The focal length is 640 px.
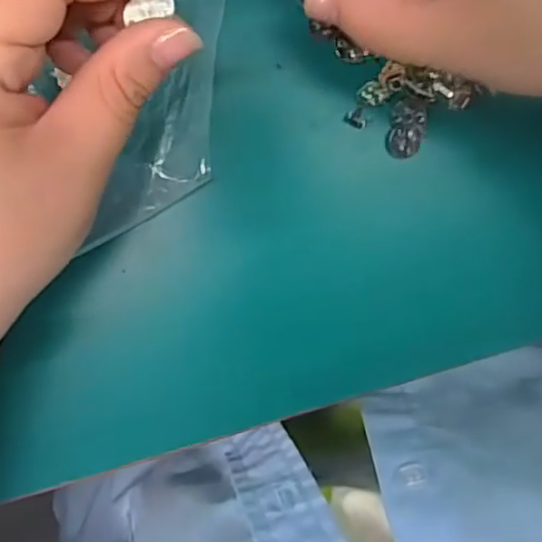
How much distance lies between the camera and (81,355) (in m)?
0.323

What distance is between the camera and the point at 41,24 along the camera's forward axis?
16.2 centimetres

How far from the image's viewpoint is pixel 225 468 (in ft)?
0.955

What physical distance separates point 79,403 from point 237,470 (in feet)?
0.294

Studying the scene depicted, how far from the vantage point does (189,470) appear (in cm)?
30.5

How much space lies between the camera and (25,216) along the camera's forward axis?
173 mm

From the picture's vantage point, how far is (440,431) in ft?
0.889

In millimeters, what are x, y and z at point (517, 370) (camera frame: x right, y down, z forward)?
(129, 50, 343)

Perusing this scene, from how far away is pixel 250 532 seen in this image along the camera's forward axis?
0.244 metres

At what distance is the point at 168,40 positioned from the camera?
0.177m

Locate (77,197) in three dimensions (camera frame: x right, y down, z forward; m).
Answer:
(-0.054, -0.021, 0.179)

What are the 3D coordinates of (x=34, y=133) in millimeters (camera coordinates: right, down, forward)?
(-63, -37, 168)

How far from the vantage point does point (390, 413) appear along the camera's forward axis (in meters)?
0.287
